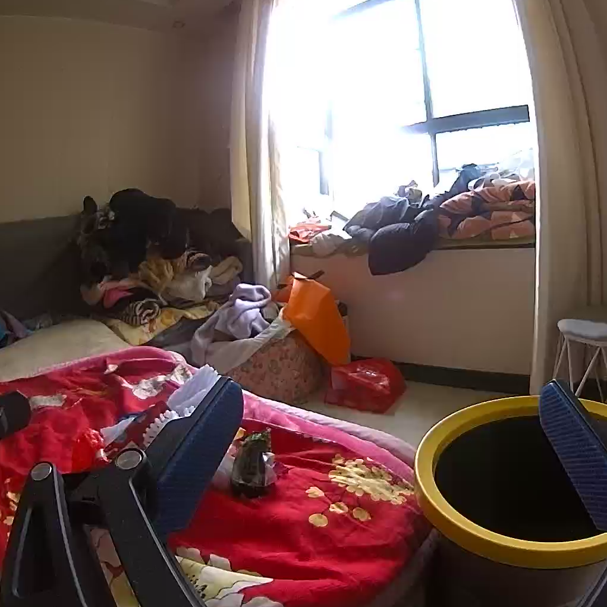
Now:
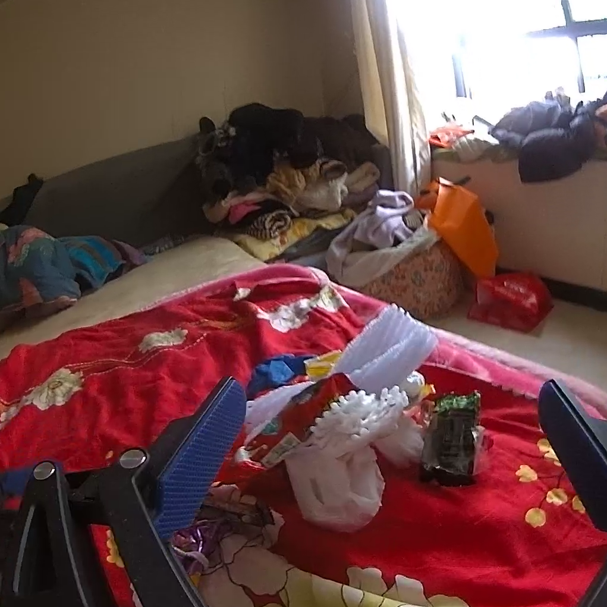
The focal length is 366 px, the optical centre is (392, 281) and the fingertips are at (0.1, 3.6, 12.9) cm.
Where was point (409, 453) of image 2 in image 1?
[224, 475]
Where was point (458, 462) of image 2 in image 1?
[255, 478]
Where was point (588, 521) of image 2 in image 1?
[370, 527]
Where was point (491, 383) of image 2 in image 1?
[296, 432]
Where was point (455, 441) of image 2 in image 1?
[253, 463]
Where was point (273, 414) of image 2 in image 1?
[114, 438]
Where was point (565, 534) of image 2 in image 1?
[346, 534]
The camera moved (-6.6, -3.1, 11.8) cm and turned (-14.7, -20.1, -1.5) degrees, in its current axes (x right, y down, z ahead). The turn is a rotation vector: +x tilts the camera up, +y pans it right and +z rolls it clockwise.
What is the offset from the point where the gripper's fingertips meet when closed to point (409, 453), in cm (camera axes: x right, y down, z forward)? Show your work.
Match in image 1: (224, 475)
Lens distortion: too large to triangulate
Depth ≈ 25.3 cm
Right of the camera ≈ 1.3 cm
Down from the camera ≈ 12.9 cm
From the fingertips = (right, down, depth) − fingertips = (1.3, 12.9, 25.3) − (0.1, 3.6, 12.9) = (1.2, 9.3, 12.4) cm
Between the fingers? no
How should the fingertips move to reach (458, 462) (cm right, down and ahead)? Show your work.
Match in image 1: (255, 478)
Lens distortion: too large to triangulate
Depth ≈ 23.8 cm
Right of the camera ≈ 4.8 cm
Down from the camera ≈ 13.0 cm
From the fingertips = (right, down, depth) − fingertips = (4.8, 13.0, 23.8) − (0.1, 3.6, 12.9) = (4.7, 9.4, 10.9) cm
Between the fingers? no
